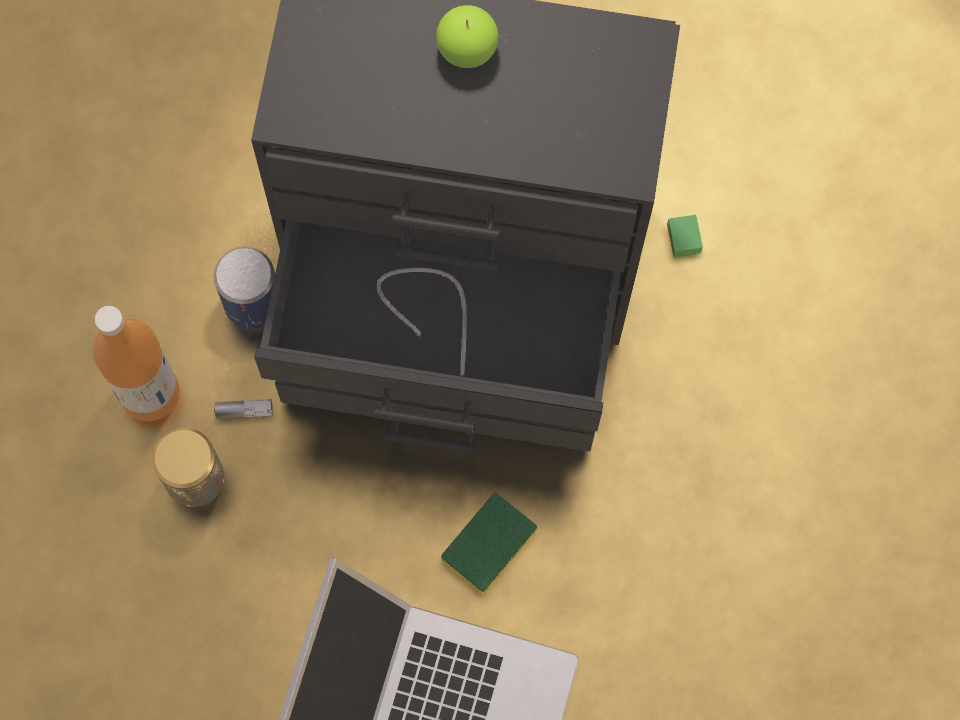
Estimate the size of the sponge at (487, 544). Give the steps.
Physical span ≈ 10.5 cm
Endpoints: (461, 576), (516, 510)
Span in the image = √((516 - 461)² + (576 - 510)²) = 86 px
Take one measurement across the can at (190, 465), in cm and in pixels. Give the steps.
Physical span ≈ 7.0 cm
Endpoints: (161, 480), (215, 453)
Span in the image = √((215 - 161)² + (480 - 453)²) = 60 px
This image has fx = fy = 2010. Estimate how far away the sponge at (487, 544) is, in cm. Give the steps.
Distance from the camera = focal length · physical span / span in the image = 2010 · 10.5 / 86 = 245.4 cm
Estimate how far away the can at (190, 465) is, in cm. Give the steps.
Distance from the camera = focal length · physical span / span in the image = 2010 · 7.0 / 60 = 234.5 cm
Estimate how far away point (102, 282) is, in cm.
255.7
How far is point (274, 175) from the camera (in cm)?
213.0
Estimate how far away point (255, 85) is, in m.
2.637
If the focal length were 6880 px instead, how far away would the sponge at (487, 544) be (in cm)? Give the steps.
Distance from the camera = focal length · physical span / span in the image = 6880 · 10.5 / 86 = 840.0 cm
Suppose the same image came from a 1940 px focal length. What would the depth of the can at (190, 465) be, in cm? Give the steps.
Distance from the camera = focal length · physical span / span in the image = 1940 · 7.0 / 60 = 226.3 cm
